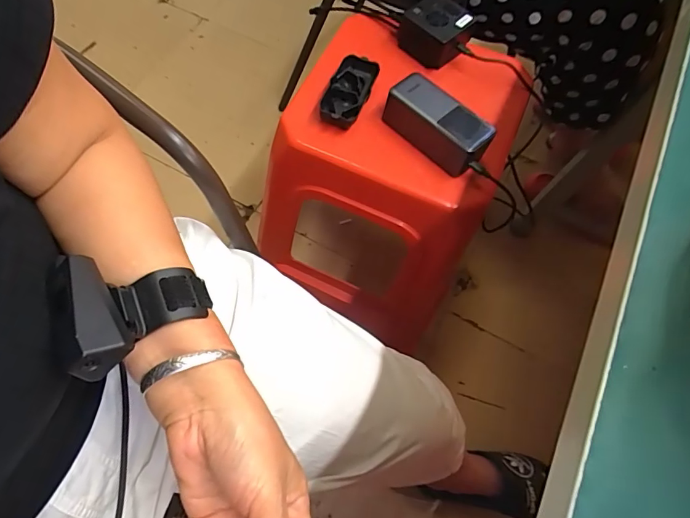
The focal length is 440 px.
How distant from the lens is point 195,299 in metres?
0.26

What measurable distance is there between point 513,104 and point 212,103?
983 millimetres

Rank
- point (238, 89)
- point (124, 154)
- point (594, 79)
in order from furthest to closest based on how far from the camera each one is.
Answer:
point (238, 89)
point (594, 79)
point (124, 154)

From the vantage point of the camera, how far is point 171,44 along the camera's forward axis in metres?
1.35

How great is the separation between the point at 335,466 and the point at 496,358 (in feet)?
2.18

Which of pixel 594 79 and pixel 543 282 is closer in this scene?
pixel 594 79

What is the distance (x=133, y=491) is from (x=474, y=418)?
727 millimetres

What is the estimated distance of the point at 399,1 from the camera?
3.044ft

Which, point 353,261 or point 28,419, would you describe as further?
point 353,261

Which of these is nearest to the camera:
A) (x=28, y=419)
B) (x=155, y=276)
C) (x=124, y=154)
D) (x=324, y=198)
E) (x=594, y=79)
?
(x=28, y=419)

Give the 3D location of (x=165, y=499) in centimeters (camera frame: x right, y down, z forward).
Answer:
(-15.5, 20.7, 35.5)

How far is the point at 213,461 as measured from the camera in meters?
0.23

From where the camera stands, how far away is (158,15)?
1376 millimetres

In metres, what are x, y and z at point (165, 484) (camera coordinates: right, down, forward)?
(-0.156, 0.196, 0.359)

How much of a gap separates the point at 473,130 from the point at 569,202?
562 mm

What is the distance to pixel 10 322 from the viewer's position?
0.20 metres

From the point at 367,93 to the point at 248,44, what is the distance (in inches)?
39.74

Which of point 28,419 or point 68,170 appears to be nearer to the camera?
point 28,419

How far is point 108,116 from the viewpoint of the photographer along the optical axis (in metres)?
0.29

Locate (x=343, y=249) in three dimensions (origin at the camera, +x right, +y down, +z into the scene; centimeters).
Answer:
(-1.0, -2.3, 106.9)

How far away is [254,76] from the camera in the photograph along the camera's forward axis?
4.430 ft

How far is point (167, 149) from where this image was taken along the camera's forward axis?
0.39m

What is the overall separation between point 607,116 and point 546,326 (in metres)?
0.44
